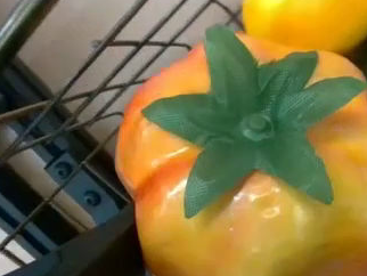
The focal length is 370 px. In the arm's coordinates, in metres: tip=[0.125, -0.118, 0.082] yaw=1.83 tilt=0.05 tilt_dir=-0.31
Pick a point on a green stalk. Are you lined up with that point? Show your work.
Green stalk: pixel (256, 128)
Spot straight below the gripper: (252, 222)
Error right in the image: about -0.001 m
Error up in the image: about 0.036 m
Image right, in the arm's axes = (cos(yaw), sin(yaw)) = (cos(1.83), sin(1.83)) = (-0.256, 0.967)
Image up, in the arm's axes = (-sin(yaw), cos(yaw)) = (-0.967, -0.256)
Move = error right * image right + error up * image up = -0.001 * (-0.256, 0.967) + 0.036 * (-0.967, -0.256) = (-0.035, -0.010) m
Target = tip + move = (0.125, -0.118) + (-0.035, -0.010) = (0.090, -0.128) m
Distance to move = sqrt((-0.035)^2 + (-0.010)^2) = 0.036 m
Lined up (within 0.02 m)? 0.036 >= 0.02, so no
